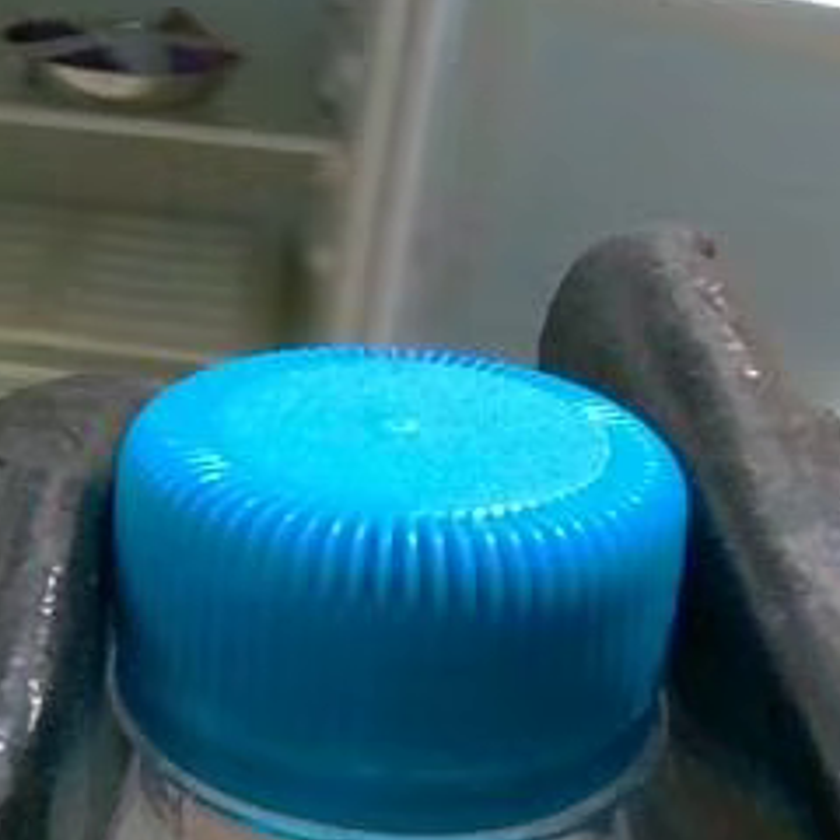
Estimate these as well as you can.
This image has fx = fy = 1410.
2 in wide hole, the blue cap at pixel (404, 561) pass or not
yes
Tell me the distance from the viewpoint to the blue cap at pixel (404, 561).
approx. 6.5 cm
